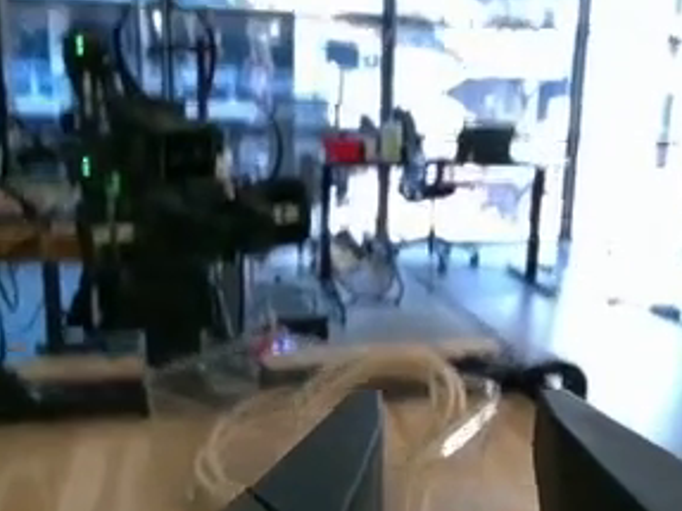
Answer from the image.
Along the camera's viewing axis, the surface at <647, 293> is 426 cm out.
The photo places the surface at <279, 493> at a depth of 7 cm.
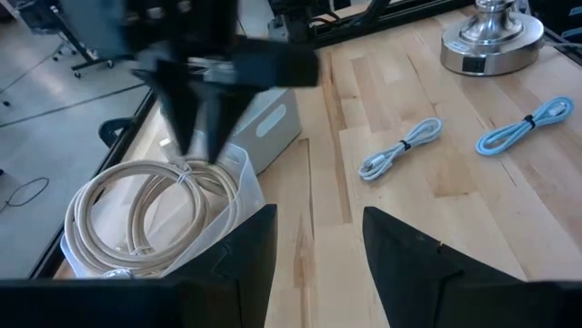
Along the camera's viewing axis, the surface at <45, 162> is 256 cm out.
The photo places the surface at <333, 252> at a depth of 30 cm.
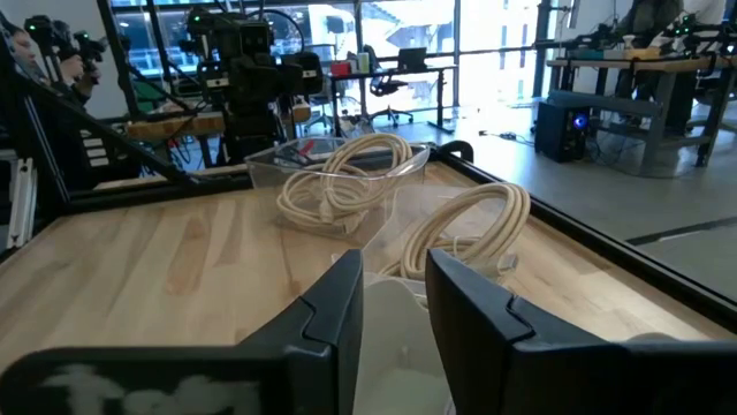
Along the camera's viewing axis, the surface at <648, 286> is 37 cm out.
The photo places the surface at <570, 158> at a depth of 324 cm.
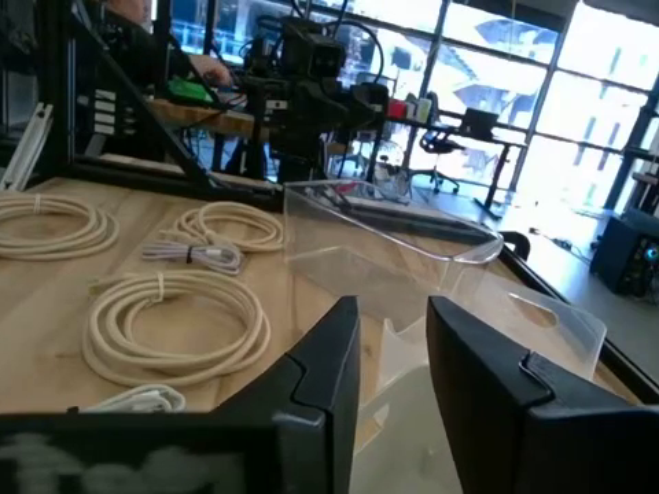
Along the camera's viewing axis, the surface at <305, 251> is 55 cm out.
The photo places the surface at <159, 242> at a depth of 56 cm.
